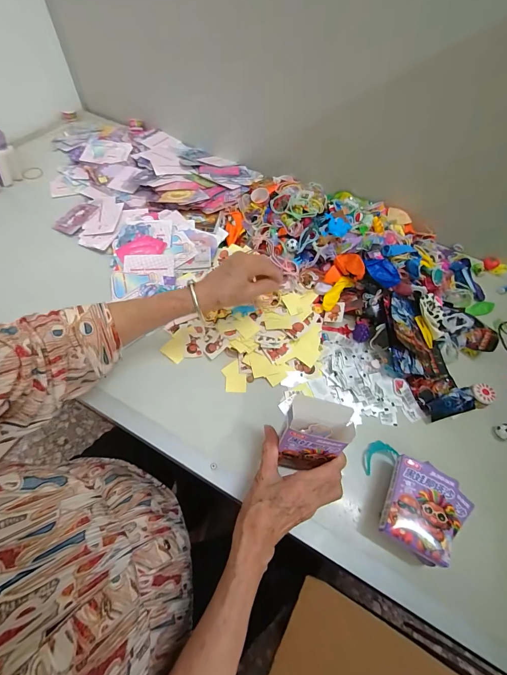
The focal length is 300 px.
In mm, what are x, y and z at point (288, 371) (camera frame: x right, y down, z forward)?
(54, 51, 452)

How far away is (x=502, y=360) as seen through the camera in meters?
0.493

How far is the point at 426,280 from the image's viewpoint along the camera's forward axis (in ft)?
1.673

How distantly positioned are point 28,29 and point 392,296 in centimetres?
94.4

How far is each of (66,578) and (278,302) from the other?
404 mm

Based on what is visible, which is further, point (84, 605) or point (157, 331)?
point (157, 331)

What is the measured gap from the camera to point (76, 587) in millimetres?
226

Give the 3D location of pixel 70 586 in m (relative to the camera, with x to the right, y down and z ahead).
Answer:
(-0.138, 0.188, 0.222)

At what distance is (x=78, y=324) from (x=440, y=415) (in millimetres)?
491

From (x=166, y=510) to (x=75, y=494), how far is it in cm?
17.8

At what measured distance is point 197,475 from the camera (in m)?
0.381

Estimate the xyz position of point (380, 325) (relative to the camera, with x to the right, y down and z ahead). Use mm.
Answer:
(198, -19, 465)

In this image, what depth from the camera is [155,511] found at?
0.393m

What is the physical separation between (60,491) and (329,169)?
730 mm

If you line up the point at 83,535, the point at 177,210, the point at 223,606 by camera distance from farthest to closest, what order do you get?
the point at 177,210 > the point at 223,606 > the point at 83,535

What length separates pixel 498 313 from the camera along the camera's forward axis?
21.85 inches

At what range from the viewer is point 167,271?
20.81 inches

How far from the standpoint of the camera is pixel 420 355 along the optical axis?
17.75 inches

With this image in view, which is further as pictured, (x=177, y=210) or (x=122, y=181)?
(x=122, y=181)

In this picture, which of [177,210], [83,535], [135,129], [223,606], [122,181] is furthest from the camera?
[135,129]

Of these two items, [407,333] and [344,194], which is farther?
[344,194]

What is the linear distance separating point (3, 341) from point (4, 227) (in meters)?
0.463

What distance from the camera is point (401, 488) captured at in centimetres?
34.4
